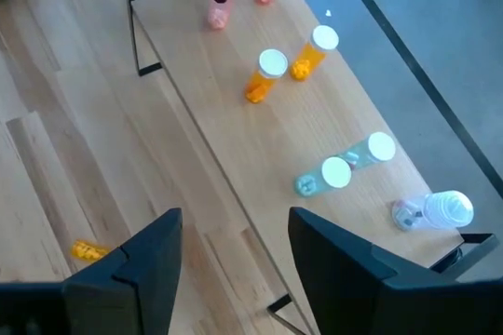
Which direction, right or left, in the image should the pink white-capped bottle located at (217, 14) be carried to place it onto the white cap located at (334, 167)?
A: left
B: right
B
Moving the center of a region of interest from the white cap located at (334, 167) over to the pink white-capped bottle located at (217, 14), is the horizontal move to the left or right?
A: right
B: left
B
